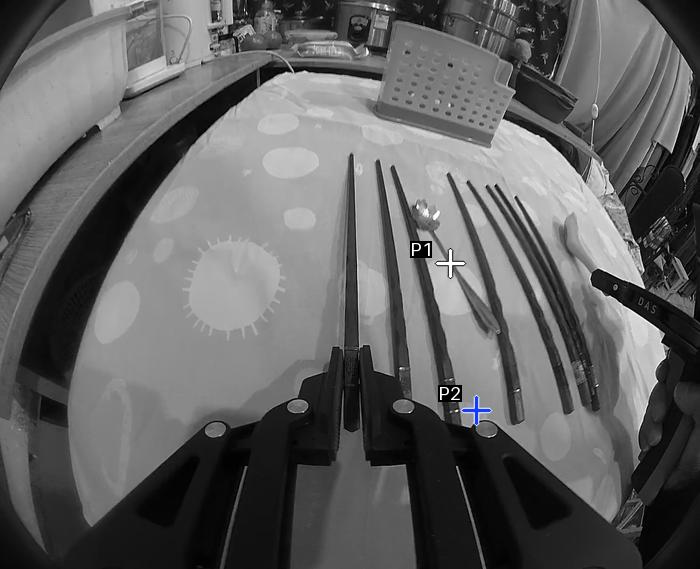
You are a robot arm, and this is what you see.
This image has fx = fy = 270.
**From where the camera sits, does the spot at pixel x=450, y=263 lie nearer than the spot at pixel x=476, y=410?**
No.

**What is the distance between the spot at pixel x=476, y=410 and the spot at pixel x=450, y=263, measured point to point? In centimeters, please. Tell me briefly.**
Between the spot at pixel x=476, y=410 and the spot at pixel x=450, y=263, the distance is 10.4 centimetres.

